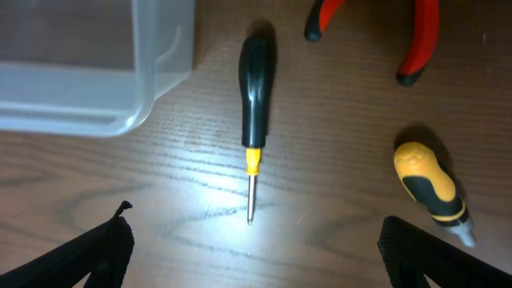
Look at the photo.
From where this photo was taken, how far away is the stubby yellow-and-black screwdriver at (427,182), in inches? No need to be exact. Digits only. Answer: 7
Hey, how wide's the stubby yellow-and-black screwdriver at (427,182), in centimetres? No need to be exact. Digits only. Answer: 2
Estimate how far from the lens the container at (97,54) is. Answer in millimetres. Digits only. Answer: 188
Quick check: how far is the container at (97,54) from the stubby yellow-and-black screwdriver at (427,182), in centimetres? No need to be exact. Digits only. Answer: 25
